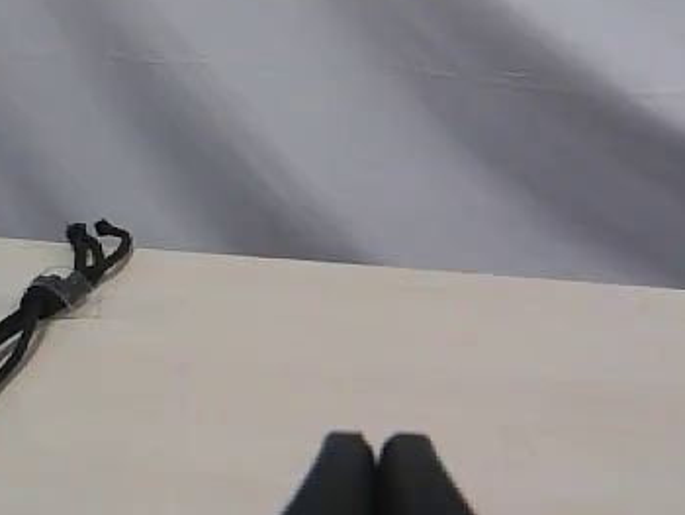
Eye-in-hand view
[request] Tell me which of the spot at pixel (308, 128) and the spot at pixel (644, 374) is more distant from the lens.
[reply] spot at pixel (308, 128)
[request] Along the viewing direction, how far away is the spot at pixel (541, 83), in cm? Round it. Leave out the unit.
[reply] 92
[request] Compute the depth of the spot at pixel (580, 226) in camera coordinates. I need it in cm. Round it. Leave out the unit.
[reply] 97
